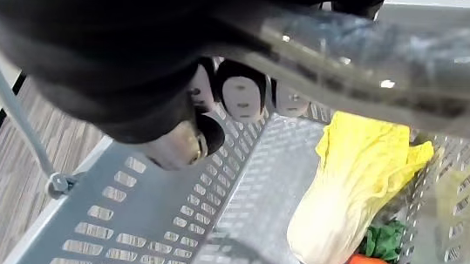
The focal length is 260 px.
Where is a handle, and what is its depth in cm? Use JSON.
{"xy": [461, 82], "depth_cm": 4.9}
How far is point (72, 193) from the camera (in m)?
0.20
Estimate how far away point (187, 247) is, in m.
0.33
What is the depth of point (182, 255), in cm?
32.5
